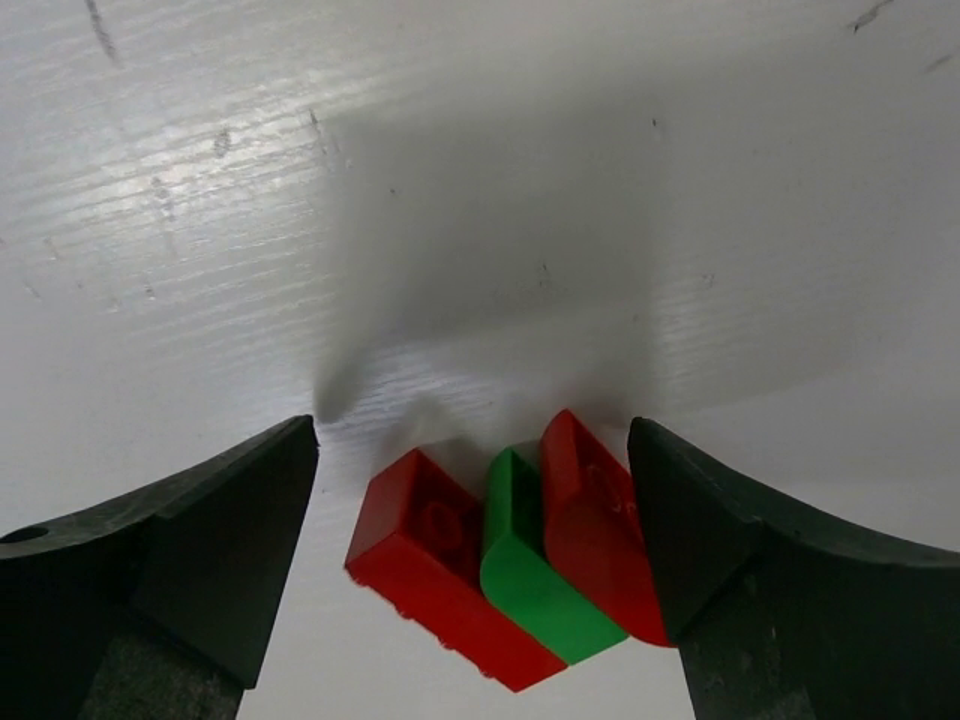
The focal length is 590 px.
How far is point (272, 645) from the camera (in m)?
0.202
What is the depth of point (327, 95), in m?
0.119
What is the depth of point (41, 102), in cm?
12.0
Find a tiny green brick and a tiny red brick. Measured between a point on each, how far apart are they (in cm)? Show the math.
Tiny green brick: pixel (521, 585), depth ≈ 12.7 cm
Tiny red brick: pixel (417, 533), depth ≈ 12.7 cm
Gap in the image plane ≈ 2.5 cm
Depth gap = 12.7 − 12.7 = 0.0 cm
Straight-line distance = √(gap in the image plane² + depth gap²) = √(2.5² + 0.0²) = 2.5 cm
